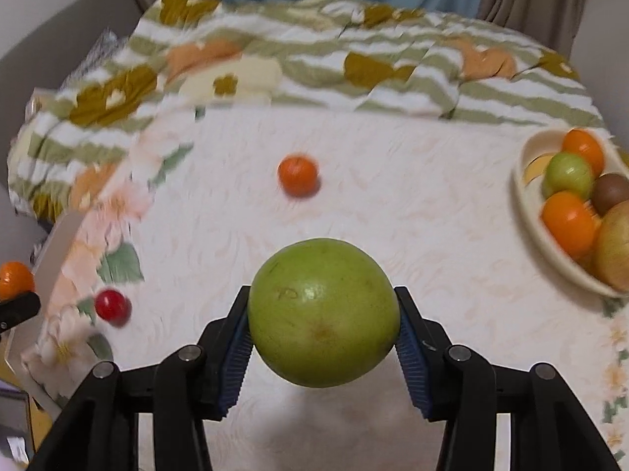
[request] is the green apple at [322, 305] over 10 centimetres wide
Return a boolean.
[reply] false
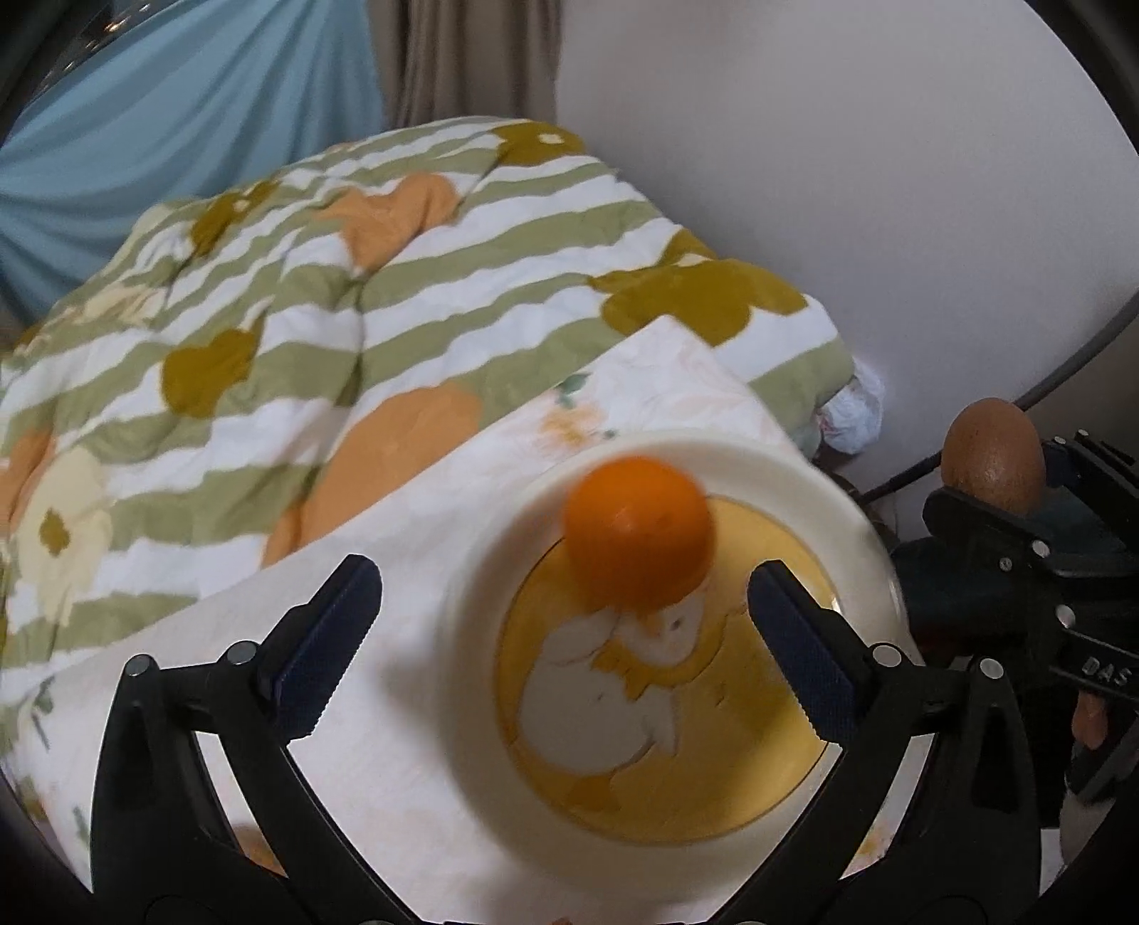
[request] is the small mandarin at [638, 525] over 10 centimetres wide
Return a boolean.
[reply] false
